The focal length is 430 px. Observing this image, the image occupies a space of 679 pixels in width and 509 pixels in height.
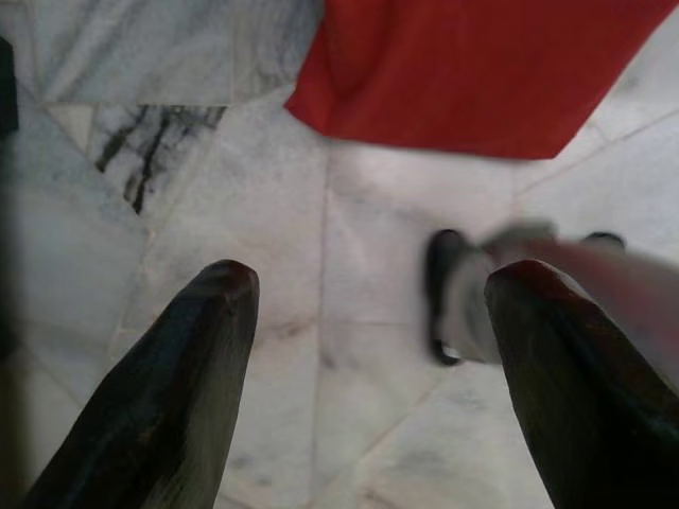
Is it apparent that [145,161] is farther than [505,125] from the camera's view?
Yes

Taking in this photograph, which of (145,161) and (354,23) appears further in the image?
(145,161)

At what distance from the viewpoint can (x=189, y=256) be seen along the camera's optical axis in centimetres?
64.5

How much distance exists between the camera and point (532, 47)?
0.373m

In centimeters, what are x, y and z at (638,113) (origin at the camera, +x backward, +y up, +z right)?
(-57.2, 19.0, 39.8)

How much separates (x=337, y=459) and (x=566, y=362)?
2.251 feet

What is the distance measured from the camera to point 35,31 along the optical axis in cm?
60.8

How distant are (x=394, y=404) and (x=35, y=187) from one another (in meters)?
0.640

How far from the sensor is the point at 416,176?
0.606 metres

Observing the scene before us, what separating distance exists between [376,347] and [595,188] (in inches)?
15.15

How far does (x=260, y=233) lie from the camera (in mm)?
633

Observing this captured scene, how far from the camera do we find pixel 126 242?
64.8cm

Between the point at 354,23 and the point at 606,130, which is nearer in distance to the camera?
the point at 354,23

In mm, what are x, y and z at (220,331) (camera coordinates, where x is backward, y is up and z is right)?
(-72, -13, -21)

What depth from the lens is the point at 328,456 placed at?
677 millimetres

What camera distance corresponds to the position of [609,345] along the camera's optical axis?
0.210 feet

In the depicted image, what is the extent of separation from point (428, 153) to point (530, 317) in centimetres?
54.9

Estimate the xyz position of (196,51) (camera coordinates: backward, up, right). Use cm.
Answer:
(-59.6, 28.5, -20.6)

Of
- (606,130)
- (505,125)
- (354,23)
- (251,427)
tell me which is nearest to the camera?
(354,23)

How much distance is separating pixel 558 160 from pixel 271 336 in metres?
0.488

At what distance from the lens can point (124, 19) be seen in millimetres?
596

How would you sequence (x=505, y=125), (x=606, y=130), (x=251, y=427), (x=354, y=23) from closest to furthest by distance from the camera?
(x=354, y=23)
(x=505, y=125)
(x=606, y=130)
(x=251, y=427)

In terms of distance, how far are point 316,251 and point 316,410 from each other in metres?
0.251
